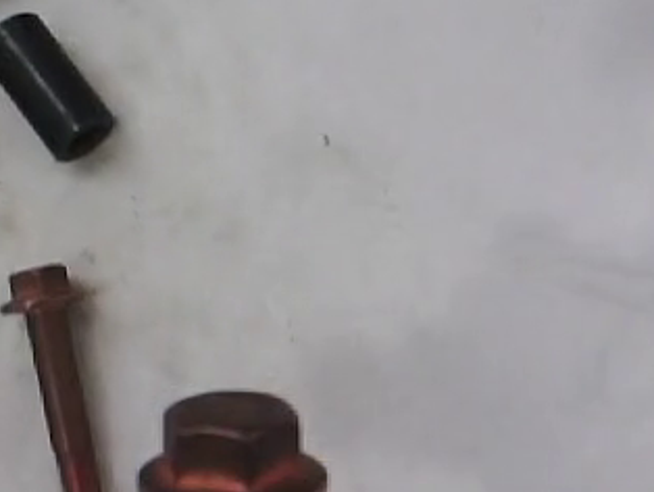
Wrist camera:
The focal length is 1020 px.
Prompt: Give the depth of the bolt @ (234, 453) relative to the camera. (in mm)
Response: 97 mm

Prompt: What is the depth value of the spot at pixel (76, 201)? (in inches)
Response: 10 in

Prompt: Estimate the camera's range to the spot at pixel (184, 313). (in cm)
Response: 24 cm

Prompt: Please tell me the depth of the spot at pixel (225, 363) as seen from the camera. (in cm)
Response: 24 cm

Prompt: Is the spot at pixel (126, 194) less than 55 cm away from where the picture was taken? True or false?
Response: true

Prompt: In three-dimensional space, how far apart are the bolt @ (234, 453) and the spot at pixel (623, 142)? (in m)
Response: 0.18 m

